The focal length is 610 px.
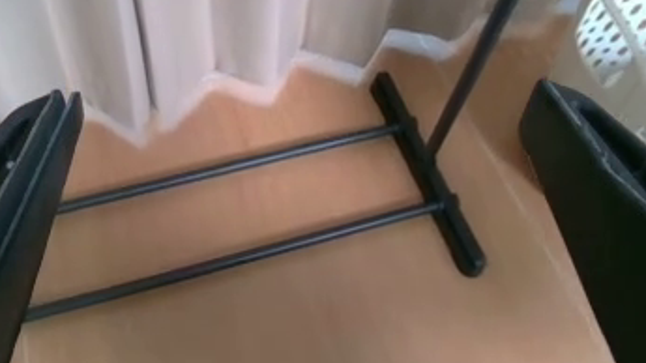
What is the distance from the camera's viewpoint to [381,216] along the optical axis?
1051 millimetres

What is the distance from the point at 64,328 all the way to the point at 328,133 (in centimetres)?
55.9

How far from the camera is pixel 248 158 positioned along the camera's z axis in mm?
1076

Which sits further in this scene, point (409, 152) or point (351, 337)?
point (409, 152)

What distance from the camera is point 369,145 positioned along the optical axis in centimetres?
113.7

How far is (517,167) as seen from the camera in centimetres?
114.8

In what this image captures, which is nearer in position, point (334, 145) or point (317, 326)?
point (317, 326)

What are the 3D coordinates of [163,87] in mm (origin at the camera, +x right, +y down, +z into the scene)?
(-273, -162, 1015)

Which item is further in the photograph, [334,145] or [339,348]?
[334,145]

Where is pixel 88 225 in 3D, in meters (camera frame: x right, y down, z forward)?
(-0.389, 0.073, 0.985)

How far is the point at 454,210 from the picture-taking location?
1.051m

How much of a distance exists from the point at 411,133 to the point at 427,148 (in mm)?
74

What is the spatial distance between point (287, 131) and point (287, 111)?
0.050m

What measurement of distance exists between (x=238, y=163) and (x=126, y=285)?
11.12 inches

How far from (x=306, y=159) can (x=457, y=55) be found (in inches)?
16.61

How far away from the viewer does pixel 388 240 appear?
1041 mm

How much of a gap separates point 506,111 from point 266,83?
1.536 ft

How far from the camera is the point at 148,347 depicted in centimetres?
90.2

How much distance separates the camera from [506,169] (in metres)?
1.145

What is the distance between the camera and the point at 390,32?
125.6 centimetres

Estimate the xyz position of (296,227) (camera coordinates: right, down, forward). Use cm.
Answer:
(-4.8, 7.5, 103.3)
